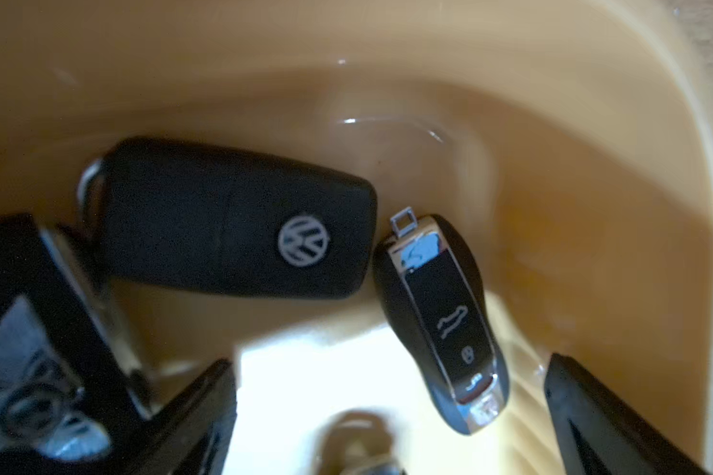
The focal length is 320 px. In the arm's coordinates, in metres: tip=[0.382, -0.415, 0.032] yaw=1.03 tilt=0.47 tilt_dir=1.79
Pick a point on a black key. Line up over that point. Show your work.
Black key: pixel (238, 223)
Going straight down, the gripper lands at: (374, 346)
Offset right in the image ≈ -0.038 m
Offset up in the image ≈ 0.045 m
Image right, in the arm's axes = (cos(yaw), sin(yaw)) = (cos(1.03), sin(1.03)) = (0.515, 0.857)
Image up, in the arm's axes = (-sin(yaw), cos(yaw)) = (-0.857, 0.515)
Move = offset right × image right + offset up × image up = -0.038 × (0.515, 0.857) + 0.045 × (-0.857, 0.515) = (-0.058, -0.009) m
Goal = tip + move = (0.382, -0.415) + (-0.058, -0.009) = (0.324, -0.424) m
Length of the move = √((-0.058)² + (-0.009)²) = 0.059 m
Lined up to begin with (within 0.02 m)? 0.059 ≥ 0.02, so no
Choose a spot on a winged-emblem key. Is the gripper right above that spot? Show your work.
Winged-emblem key: pixel (14, 348)
Going straight down, the gripper lands at: (374, 346)
Offset right in the image ≈ -0.082 m
Offset up in the image ≈ 0.024 m
Image right, in the arm's axes = (cos(yaw), sin(yaw)) = (cos(1.03), sin(1.03)) = (0.515, 0.857)
Image up, in the arm's axes = (-sin(yaw), cos(yaw)) = (-0.857, 0.515)
Move = offset right × image right + offset up × image up = -0.082 × (0.515, 0.857) + 0.024 × (-0.857, 0.515) = (-0.063, -0.058) m
Goal = tip + move = (0.382, -0.415) + (-0.063, -0.058) = (0.319, -0.473) m
Length of the move = √((-0.063)² + (-0.058)²) = 0.086 m
Lined up (within 0.02 m)? 0.086 ≥ 0.02, so no
